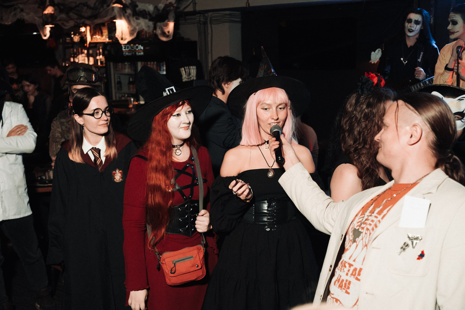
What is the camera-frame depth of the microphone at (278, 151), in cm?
204.1
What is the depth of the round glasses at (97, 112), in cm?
241.4
